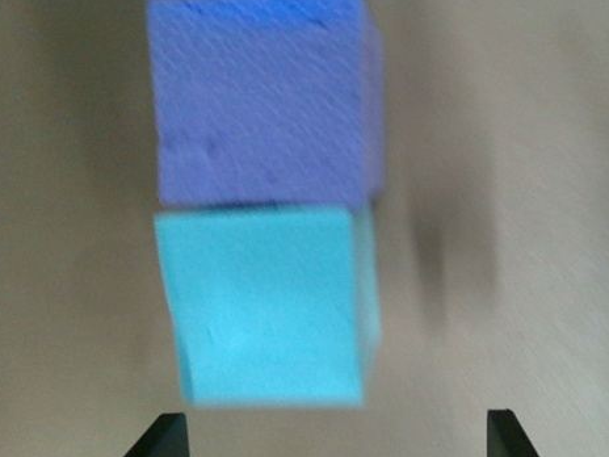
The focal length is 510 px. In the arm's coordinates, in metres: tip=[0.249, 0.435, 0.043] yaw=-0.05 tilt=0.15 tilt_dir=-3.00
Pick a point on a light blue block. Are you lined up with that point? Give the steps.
Light blue block: pixel (271, 301)
Going straight down, the gripper lands at: (360, 361)
Error right in the picture ≈ -0.017 m
Error up in the picture ≈ 0.040 m
Picture right, in the arm's axes = (cos(yaw), sin(yaw)) = (cos(-0.05), sin(-0.05)) = (0.999, -0.050)
Picture up, in the arm's axes = (-sin(yaw), cos(yaw)) = (0.050, 0.999)
Move = error right × picture right + error up × picture up = -0.017 × (0.999, -0.050) + 0.040 × (0.050, 0.999) = (-0.015, 0.041) m
Goal = tip + move = (0.249, 0.435) + (-0.015, 0.041) = (0.234, 0.476) m
Length of the move = √((-0.015)² + 0.041²) = 0.044 m
Lined up (within 0.02 m)? 0.044 ≥ 0.02, so no
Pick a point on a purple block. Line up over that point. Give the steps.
Purple block: pixel (265, 97)
Going straight down, the gripper lands at: (360, 361)
Error right in the picture ≈ -0.016 m
Error up in the picture ≈ 0.100 m
Picture right, in the arm's axes = (cos(yaw), sin(yaw)) = (cos(-0.05), sin(-0.05)) = (0.999, -0.050)
Picture up, in the arm's axes = (-sin(yaw), cos(yaw)) = (0.050, 0.999)
Move = error right × picture right + error up × picture up = -0.016 × (0.999, -0.050) + 0.100 × (0.050, 0.999) = (-0.011, 0.101) m
Goal = tip + move = (0.249, 0.435) + (-0.011, 0.101) = (0.238, 0.536) m
Length of the move = √((-0.011)² + 0.101²) = 0.102 m
Lined up before moving (within 0.02 m)? 0.102 ≥ 0.02, so no
